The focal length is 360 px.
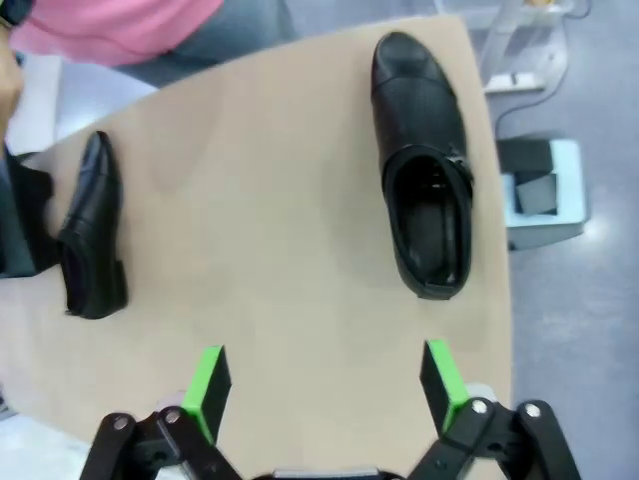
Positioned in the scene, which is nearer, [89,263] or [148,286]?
[89,263]

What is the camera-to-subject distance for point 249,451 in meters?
0.46

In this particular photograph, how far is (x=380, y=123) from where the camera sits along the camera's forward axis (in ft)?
1.03

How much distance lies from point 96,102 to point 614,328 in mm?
2637

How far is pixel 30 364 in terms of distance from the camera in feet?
2.02

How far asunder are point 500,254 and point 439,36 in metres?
0.25

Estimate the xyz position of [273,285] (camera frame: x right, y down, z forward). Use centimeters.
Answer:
(-5.5, 4.4, 42.5)

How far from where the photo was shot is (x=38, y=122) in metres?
1.73

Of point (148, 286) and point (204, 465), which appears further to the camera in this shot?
point (148, 286)

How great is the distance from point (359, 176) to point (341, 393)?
0.830 feet

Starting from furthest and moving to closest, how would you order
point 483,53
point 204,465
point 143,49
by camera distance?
1. point 483,53
2. point 143,49
3. point 204,465

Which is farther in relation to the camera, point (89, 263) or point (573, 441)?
point (573, 441)

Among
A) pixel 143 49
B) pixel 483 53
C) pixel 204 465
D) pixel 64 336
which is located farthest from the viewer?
pixel 483 53

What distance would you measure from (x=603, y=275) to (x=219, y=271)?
1.29 metres

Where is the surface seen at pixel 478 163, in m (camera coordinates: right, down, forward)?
(0.166, -0.089, 0.351)

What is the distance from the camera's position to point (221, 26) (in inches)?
20.36

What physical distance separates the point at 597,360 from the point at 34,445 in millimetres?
2032

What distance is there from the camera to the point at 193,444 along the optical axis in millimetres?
82

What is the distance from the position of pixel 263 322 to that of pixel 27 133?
7.933 ft

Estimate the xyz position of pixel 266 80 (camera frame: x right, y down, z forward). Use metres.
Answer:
(-0.065, -0.203, 0.405)

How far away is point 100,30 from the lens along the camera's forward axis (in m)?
0.35

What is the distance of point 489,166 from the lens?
347 mm

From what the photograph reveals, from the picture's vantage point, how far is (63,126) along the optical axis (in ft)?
5.58
